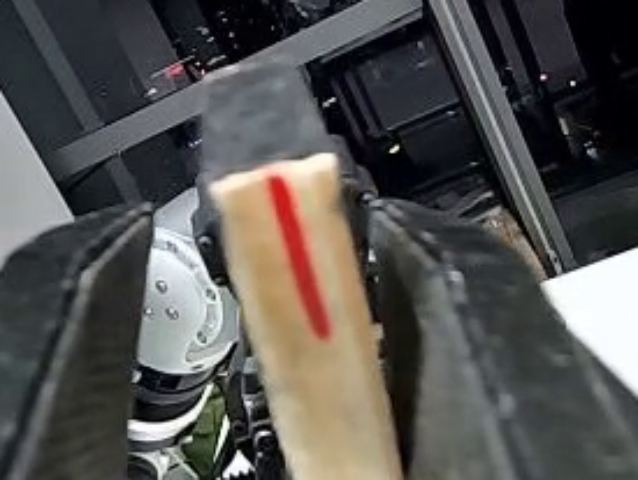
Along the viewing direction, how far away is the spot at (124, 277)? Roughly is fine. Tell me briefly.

The range from the camera to the spot at (124, 277) is 0.07 metres.

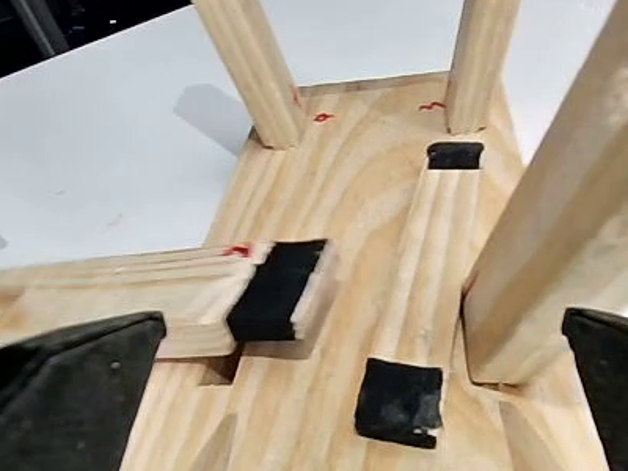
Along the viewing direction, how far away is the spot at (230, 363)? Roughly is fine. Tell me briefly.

The range from the camera to the spot at (230, 363) is 0.16 metres.

